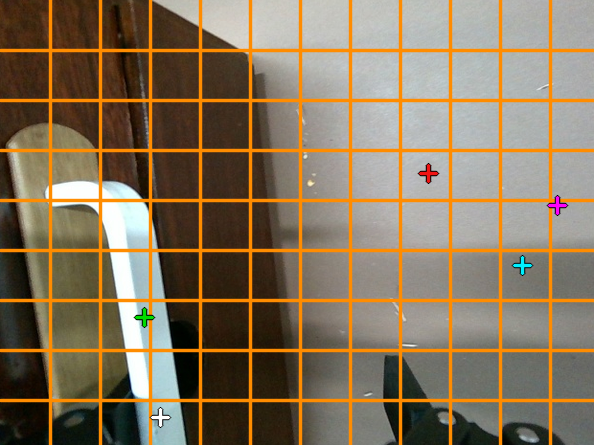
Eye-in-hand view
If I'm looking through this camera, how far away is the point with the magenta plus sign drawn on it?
19.4 cm

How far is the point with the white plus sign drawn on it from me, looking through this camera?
12.4 cm

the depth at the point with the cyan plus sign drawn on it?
20.4 cm

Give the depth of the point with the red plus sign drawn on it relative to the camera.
21.9 cm

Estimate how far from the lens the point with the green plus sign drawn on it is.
12.1 cm

